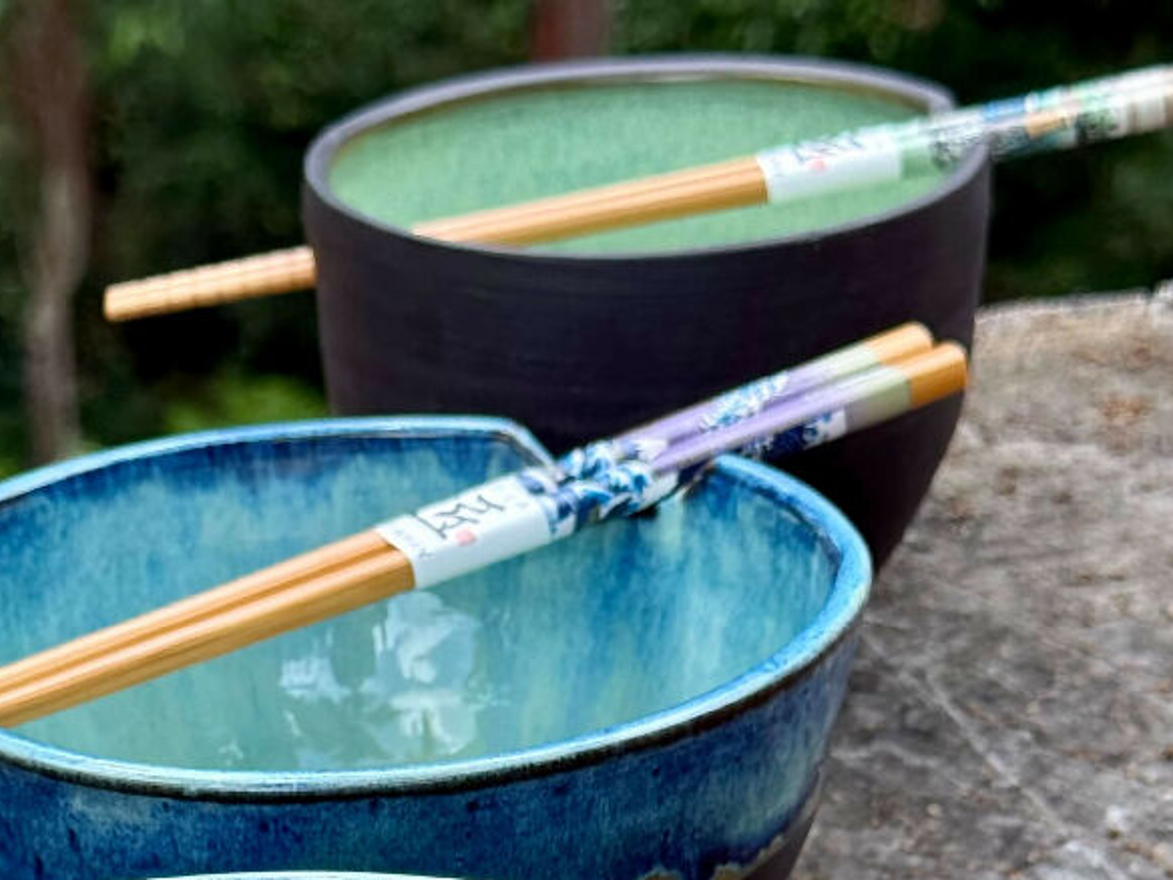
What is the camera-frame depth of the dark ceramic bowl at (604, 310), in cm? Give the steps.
Edge pixels: (315, 310), (978, 310)
Physical size across the line of sight ≈ 11.4 cm
Size in the image = 978 − 315 = 663 px
Focal length ≈ 5330 px
Distance from the camera = focal length × physical size / size in the image = 5330 × 11.4 / 663 = 91.6 cm
